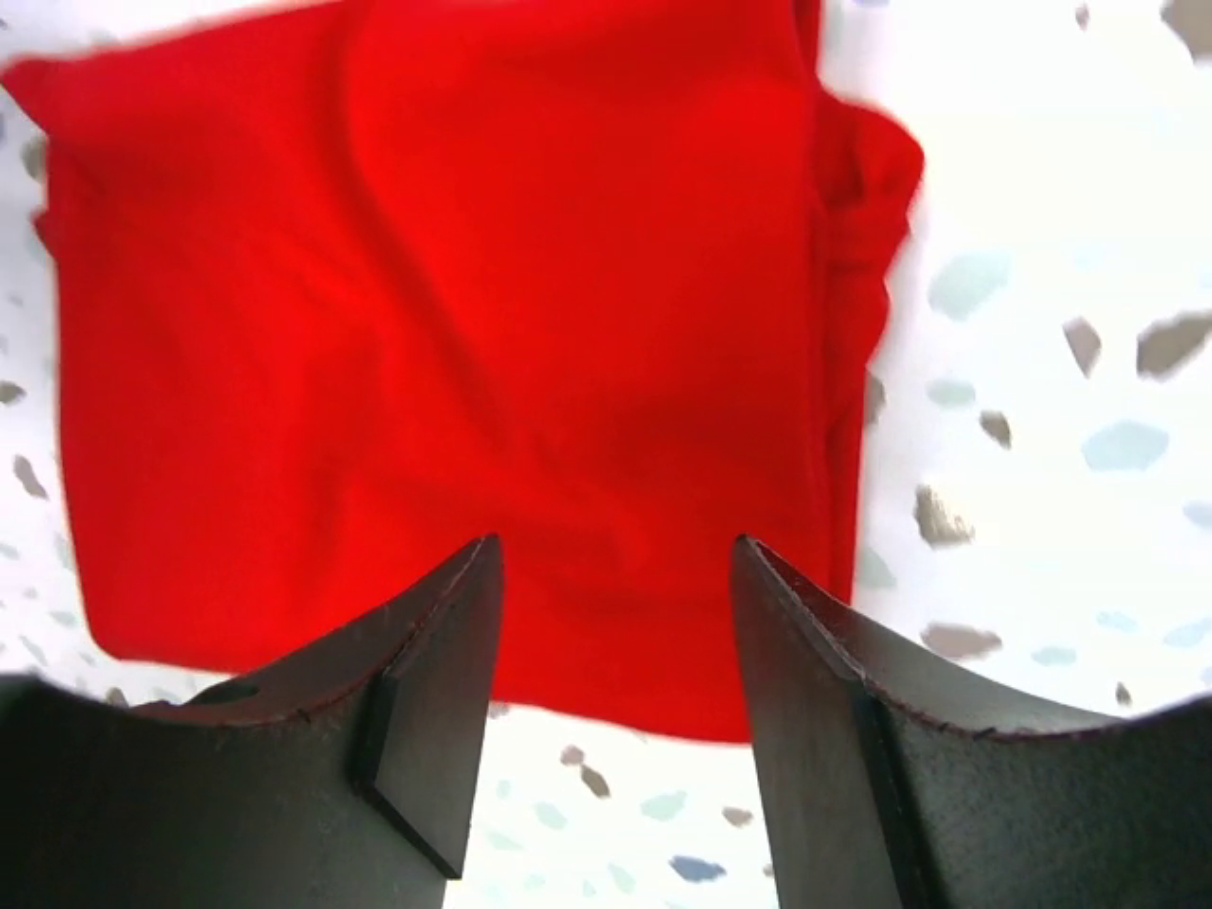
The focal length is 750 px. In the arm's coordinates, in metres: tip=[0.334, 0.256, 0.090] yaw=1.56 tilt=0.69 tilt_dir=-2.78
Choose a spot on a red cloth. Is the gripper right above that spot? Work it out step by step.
Red cloth: at (427, 275)
Spot straight below the gripper: (678, 481)
Offset right in the picture ≈ -0.068 m
Offset up in the picture ≈ 0.054 m
Picture right, in the arm's axes = (cos(yaw), sin(yaw)) = (cos(1.56), sin(1.56)) = (0.011, 1.000)
Picture up, in the arm's axes = (-sin(yaw), cos(yaw)) = (-1.000, 0.011)
Move = offset right × picture right + offset up × picture up = -0.068 × (0.011, 1.000) + 0.054 × (-1.000, 0.011) = (-0.055, -0.067) m
Goal = tip + move = (0.334, 0.256) + (-0.055, -0.067) = (0.279, 0.189) m
Length of the move = √((-0.055)² + (-0.067)²) = 0.087 m
Lined up (within 0.02 m)? 0.087 ≥ 0.02, so no
